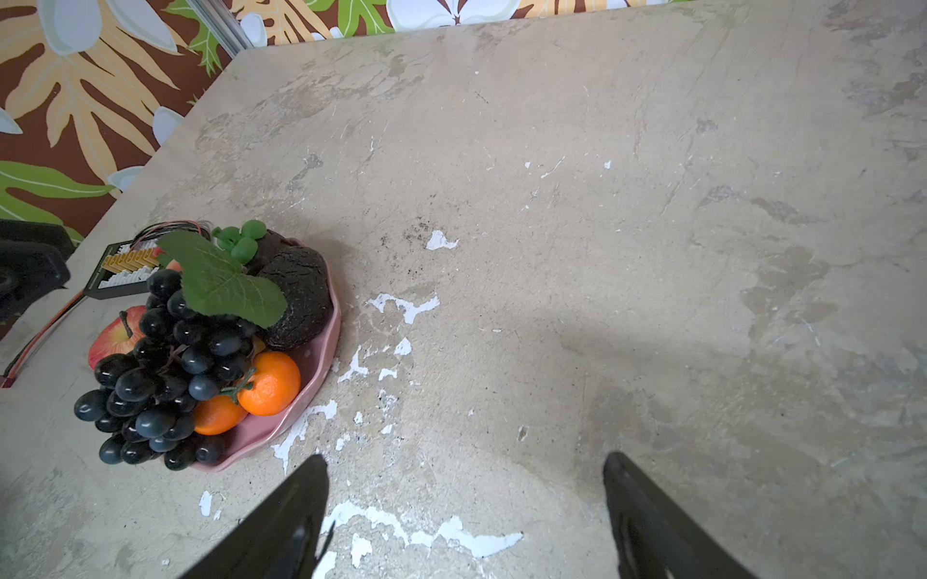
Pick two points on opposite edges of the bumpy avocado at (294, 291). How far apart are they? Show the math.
True size ≈ 7.5 cm
Edge pixels: (293, 247), (296, 347)
Size in the image = √((296 - 293)² + (347 - 247)²) = 100 px
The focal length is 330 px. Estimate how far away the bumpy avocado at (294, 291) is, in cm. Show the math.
Distance = focal length × true size / size in the image = 330 × 7.5 / 100 = 24.8 cm
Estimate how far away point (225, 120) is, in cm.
51.8
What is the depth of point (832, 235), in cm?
21.9
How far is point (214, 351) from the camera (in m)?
0.21
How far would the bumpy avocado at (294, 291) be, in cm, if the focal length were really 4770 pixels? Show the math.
Distance = focal length × true size / size in the image = 4770 × 7.5 / 100 = 357.8 cm
